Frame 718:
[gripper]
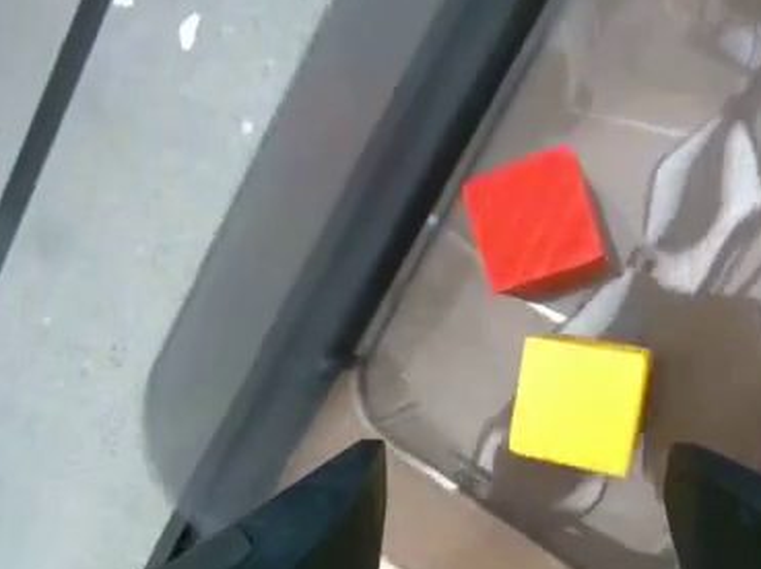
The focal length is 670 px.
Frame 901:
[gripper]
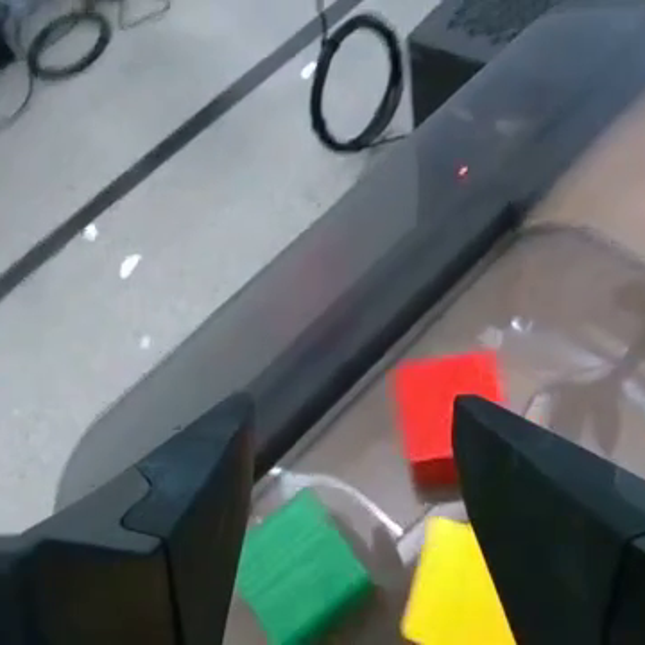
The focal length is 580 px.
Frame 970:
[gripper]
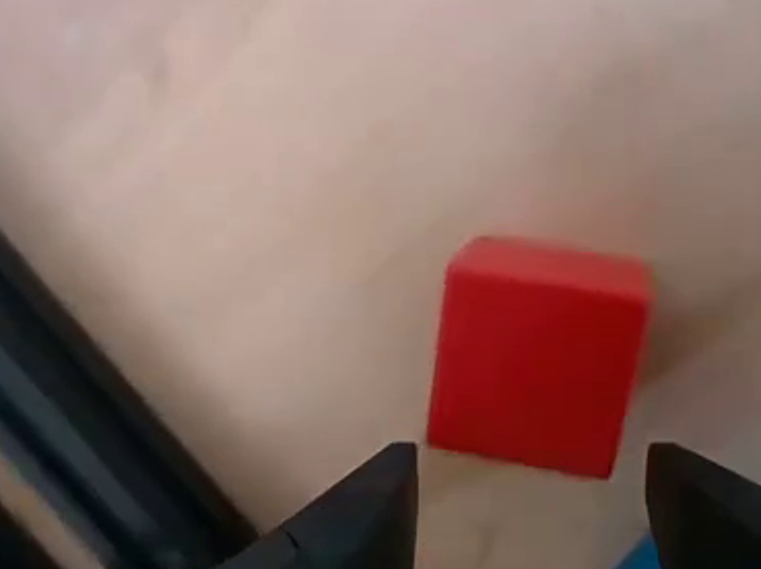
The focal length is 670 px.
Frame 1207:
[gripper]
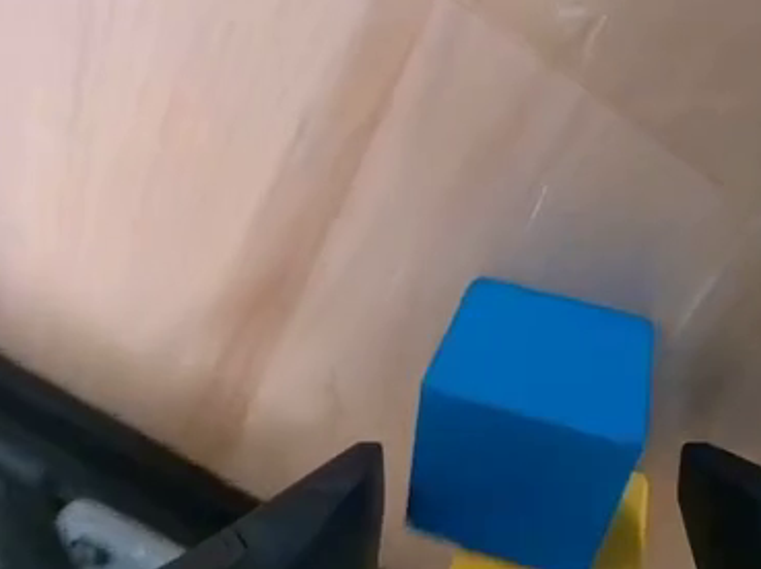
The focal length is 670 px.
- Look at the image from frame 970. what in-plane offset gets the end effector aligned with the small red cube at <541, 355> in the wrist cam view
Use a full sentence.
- The lateral and vertical move bringing the gripper in line with the small red cube at <541, 355> is 1 mm right and 24 mm up.
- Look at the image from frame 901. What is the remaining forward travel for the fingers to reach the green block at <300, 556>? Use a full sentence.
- Along the gripper's pointing direction, the green block at <300, 556> lies ahead of the fingertips by 24 mm.
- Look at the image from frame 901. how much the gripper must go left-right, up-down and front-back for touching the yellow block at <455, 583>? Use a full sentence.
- The fingertips will meet the yellow block at <455, 583> after a gripper-frame move of 27 mm right, 49 mm down and 12 mm forward.
